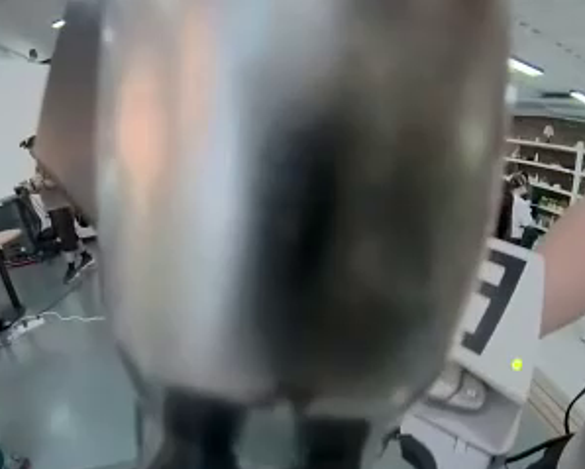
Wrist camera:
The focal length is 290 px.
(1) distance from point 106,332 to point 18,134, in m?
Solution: 3.997 metres
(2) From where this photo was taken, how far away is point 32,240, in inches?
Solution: 127.5 inches
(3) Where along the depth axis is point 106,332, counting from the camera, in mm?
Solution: 1700 millimetres
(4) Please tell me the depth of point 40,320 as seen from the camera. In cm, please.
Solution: 177.8 centimetres
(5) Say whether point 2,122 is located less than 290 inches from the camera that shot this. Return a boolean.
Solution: True
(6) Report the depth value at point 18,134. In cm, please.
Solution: 336.8 centimetres
